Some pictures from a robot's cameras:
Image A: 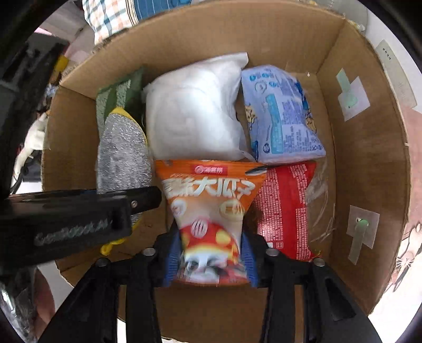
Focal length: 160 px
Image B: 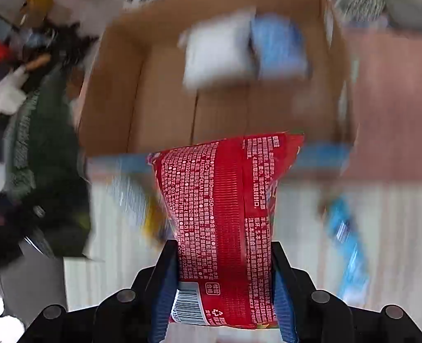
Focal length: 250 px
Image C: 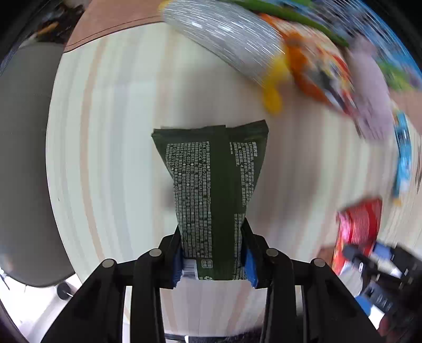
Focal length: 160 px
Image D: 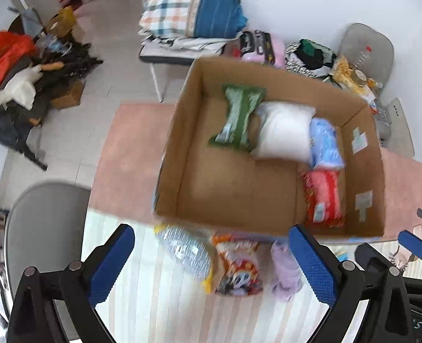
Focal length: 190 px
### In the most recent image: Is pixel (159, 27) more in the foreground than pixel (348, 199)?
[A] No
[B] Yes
A

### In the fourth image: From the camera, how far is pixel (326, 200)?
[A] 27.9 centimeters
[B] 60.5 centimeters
A

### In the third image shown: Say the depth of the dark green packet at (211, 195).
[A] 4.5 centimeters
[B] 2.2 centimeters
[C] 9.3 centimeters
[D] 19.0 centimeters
C

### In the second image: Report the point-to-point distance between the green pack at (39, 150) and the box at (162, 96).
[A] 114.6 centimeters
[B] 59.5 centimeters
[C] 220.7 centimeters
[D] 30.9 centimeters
D

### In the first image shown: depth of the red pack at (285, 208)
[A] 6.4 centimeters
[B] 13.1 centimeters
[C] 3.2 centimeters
B

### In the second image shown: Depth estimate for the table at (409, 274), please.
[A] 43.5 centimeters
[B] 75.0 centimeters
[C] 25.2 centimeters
C

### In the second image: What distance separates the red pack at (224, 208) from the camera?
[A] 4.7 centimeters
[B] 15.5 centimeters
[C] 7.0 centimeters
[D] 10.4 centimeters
D

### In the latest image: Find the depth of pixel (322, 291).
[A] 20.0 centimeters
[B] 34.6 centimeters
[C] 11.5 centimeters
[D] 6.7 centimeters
D

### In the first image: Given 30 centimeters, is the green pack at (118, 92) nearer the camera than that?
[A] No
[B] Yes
B

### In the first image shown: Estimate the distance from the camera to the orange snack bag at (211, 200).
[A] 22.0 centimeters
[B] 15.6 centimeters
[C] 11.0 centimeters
C

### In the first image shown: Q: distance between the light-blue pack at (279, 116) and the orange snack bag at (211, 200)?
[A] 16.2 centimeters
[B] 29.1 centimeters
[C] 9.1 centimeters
C

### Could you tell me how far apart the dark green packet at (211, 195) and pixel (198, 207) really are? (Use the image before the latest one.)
1.0 centimeters

